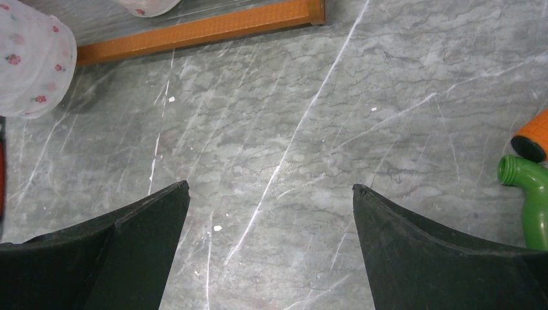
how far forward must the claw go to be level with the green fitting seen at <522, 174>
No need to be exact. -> 2 centimetres
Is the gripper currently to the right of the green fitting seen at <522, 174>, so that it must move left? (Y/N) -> N
